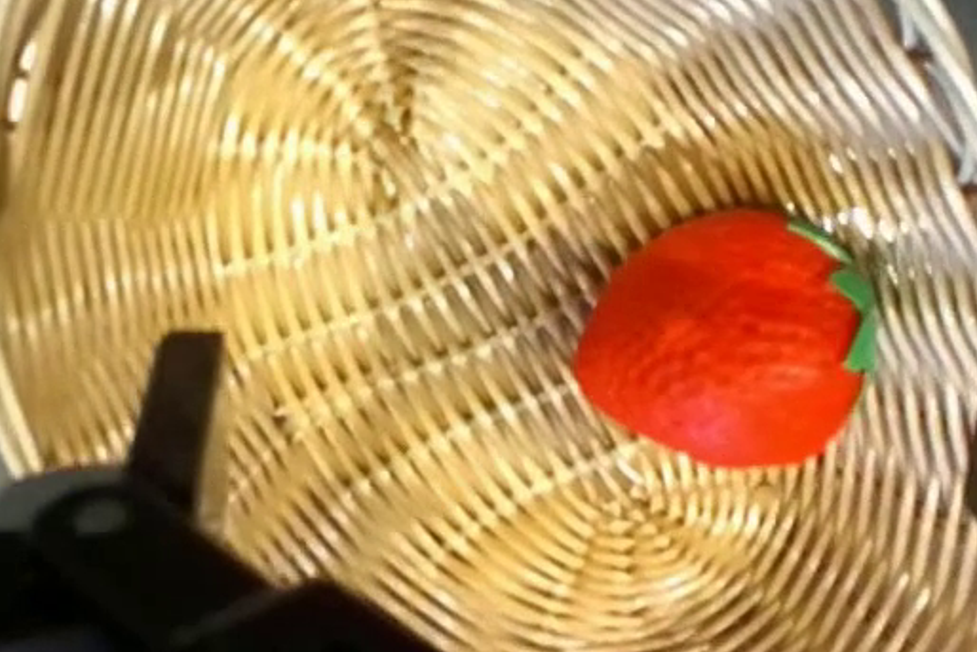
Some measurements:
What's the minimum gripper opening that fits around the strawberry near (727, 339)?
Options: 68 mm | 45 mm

45 mm

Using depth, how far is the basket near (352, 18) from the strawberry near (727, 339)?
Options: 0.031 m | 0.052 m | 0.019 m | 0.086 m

0.086 m

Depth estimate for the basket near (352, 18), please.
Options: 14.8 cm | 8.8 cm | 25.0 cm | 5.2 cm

25.0 cm

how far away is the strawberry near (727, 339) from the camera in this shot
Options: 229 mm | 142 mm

229 mm

